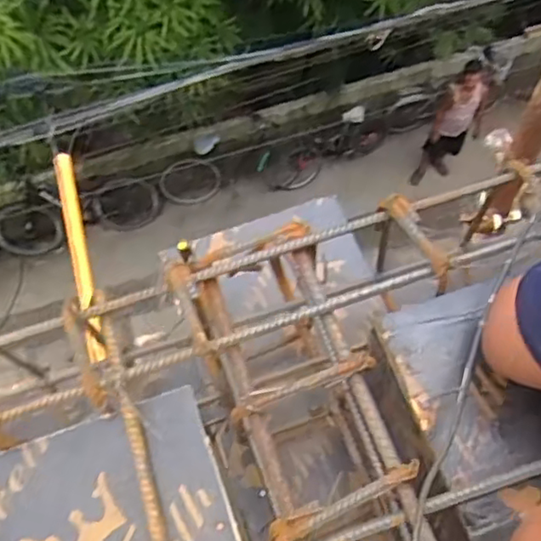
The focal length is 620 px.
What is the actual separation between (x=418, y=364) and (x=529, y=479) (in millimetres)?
153

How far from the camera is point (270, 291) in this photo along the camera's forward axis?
3.274 feet

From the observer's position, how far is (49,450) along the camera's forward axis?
634mm

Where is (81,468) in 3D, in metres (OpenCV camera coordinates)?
(-0.189, 0.200, 0.626)

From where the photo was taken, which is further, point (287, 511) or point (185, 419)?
point (185, 419)

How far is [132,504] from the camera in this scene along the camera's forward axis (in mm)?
606

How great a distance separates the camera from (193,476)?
61.6 centimetres

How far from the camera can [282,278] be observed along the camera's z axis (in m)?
0.883

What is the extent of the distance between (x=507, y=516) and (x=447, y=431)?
0.313 feet

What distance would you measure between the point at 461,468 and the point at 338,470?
29.7 centimetres

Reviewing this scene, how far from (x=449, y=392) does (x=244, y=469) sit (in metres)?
0.343

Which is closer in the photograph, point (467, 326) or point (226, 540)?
point (226, 540)

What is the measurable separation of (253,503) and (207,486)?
265 millimetres

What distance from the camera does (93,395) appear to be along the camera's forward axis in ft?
2.027

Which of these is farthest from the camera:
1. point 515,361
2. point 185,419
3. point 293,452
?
point 293,452

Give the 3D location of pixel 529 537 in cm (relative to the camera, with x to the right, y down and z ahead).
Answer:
(11.0, 11.3, 25.4)

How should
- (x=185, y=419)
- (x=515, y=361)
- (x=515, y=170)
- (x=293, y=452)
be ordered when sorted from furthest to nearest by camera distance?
(x=293, y=452) → (x=515, y=170) → (x=185, y=419) → (x=515, y=361)

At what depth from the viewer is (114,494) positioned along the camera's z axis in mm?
612

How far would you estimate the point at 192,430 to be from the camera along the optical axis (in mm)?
637

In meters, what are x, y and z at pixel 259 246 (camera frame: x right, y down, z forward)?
(-0.011, -0.025, 0.691)

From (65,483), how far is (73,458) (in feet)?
0.080

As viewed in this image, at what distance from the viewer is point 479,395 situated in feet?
2.076
